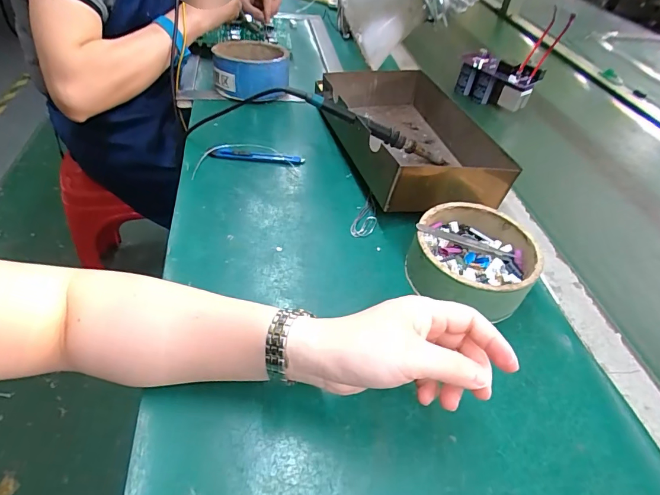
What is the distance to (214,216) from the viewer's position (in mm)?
456

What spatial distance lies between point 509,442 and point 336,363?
6.52 inches

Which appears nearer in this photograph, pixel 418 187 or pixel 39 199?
pixel 418 187

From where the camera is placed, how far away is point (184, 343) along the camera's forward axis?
0.284 m

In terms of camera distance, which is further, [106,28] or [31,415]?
[31,415]

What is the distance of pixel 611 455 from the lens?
309mm

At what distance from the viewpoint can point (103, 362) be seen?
0.295m

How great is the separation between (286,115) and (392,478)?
54.8 cm

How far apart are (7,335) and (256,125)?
44.9 cm

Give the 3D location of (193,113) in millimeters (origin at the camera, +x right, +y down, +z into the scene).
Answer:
(-237, -232, 696)

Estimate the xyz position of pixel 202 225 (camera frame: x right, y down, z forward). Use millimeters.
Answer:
(-141, -24, 445)

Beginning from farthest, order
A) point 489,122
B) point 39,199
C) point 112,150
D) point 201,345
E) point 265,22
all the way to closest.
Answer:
point 39,199 → point 265,22 → point 112,150 → point 489,122 → point 201,345

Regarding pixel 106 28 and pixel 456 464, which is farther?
pixel 106 28

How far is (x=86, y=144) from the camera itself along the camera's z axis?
80.8 cm

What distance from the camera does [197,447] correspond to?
0.952ft

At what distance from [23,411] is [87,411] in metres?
0.146

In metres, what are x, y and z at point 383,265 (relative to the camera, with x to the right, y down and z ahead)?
(0.057, 0.019, 0.430)

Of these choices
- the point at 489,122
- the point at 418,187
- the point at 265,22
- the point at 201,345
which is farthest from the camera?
the point at 265,22

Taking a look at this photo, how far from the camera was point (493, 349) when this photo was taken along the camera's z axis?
0.879ft

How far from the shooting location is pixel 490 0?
123.1cm

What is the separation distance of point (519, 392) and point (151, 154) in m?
0.809

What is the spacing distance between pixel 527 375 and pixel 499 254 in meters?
0.120

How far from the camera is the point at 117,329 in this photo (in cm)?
29.0
